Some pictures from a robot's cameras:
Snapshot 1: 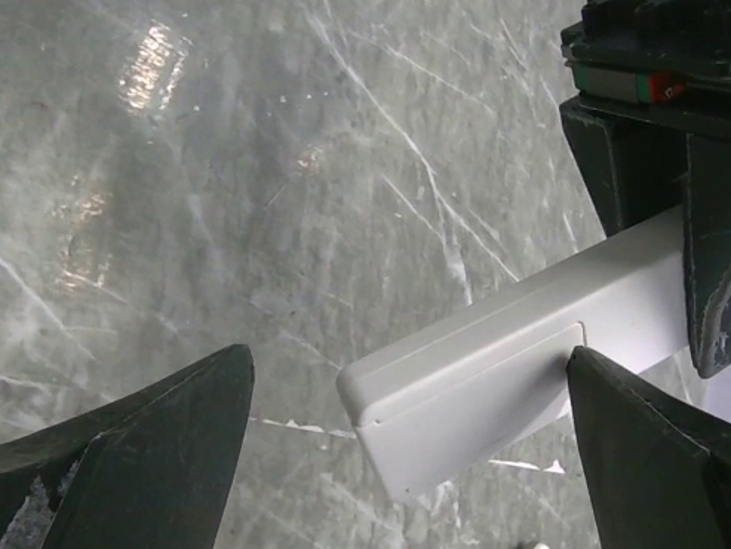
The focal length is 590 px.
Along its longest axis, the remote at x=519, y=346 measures 93 mm.
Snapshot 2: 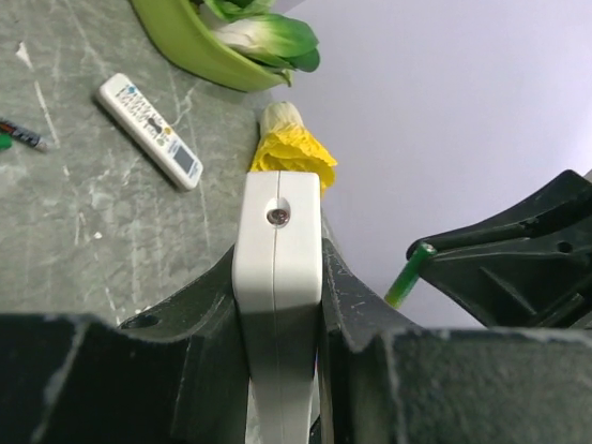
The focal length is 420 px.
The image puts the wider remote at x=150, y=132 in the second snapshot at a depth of 411 mm.
